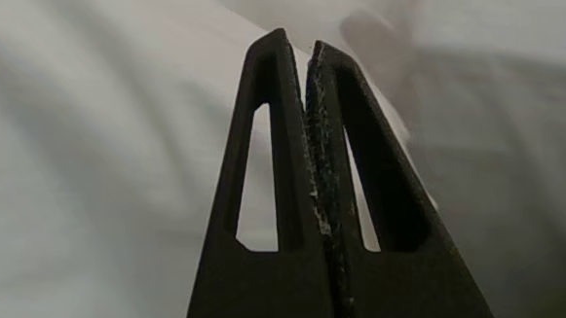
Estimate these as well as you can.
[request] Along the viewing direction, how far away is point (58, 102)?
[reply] approx. 8.9 inches
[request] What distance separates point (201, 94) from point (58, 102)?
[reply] approx. 2.0 inches
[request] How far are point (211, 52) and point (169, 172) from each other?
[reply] approx. 2.0 inches
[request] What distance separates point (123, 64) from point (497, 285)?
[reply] approx. 12.3 inches
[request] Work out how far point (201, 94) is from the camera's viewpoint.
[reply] approx. 9.4 inches
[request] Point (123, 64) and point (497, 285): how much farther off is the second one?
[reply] approx. 8.1 inches
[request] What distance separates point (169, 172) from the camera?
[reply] approx. 9.0 inches
